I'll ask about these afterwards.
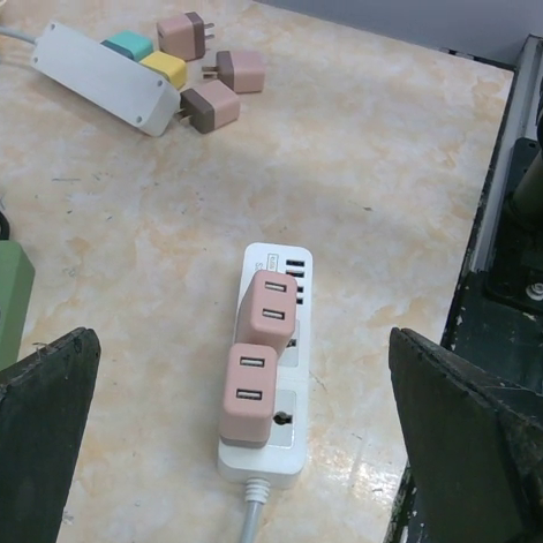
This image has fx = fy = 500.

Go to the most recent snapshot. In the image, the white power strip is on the left.
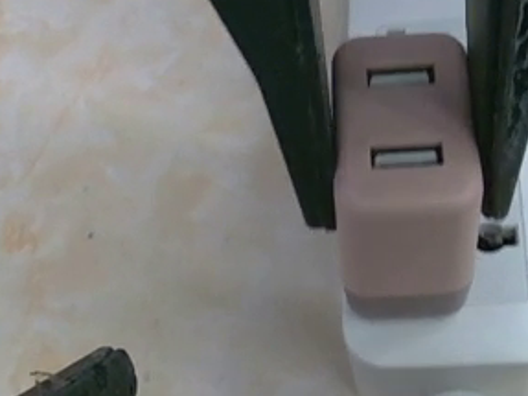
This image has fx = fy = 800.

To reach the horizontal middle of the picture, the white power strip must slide left.
